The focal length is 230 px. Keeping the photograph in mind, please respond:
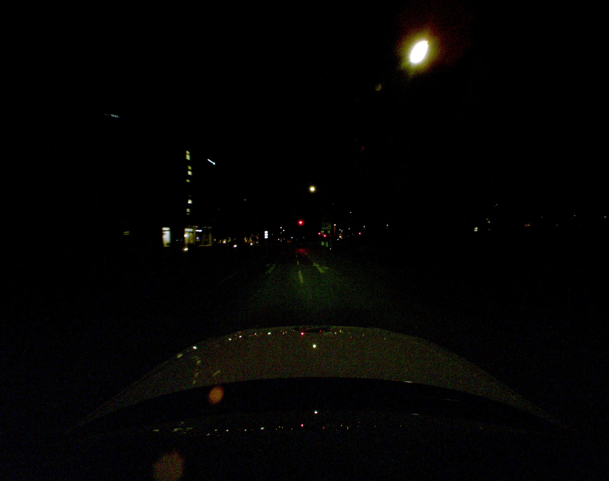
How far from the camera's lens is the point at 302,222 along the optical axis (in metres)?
58.0

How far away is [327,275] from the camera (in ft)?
31.5

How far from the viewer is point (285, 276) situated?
9459mm

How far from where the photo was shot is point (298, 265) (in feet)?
43.8

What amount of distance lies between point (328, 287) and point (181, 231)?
143ft

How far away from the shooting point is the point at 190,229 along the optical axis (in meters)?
46.6

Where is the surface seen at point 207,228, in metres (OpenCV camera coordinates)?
(-23.17, -2.31, 52.20)

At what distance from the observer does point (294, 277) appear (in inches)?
356

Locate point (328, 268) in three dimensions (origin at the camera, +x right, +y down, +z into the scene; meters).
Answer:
(1.04, 1.52, 11.79)

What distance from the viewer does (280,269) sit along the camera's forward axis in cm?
1159

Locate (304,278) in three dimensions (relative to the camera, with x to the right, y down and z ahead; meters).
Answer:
(-0.18, 1.51, 8.88)

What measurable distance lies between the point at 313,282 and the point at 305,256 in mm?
12573

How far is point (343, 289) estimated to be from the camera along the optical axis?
687 cm

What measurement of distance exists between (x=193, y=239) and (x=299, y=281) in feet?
147

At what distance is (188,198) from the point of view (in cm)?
1705
